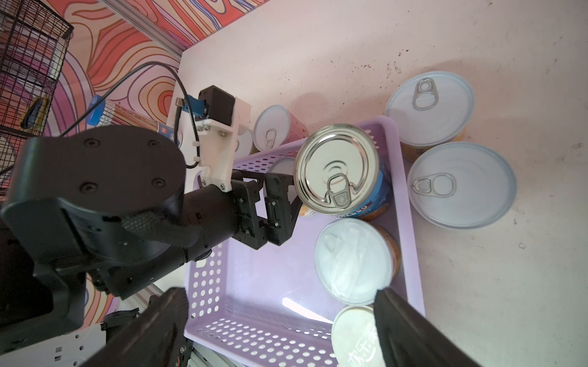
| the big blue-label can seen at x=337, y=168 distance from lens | 0.206 m |
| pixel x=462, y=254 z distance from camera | 0.222 m |
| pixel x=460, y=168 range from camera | 0.190 m |
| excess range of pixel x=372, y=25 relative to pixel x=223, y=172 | 0.127 m |
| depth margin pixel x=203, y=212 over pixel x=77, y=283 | 0.062 m |
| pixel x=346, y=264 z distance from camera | 0.204 m |
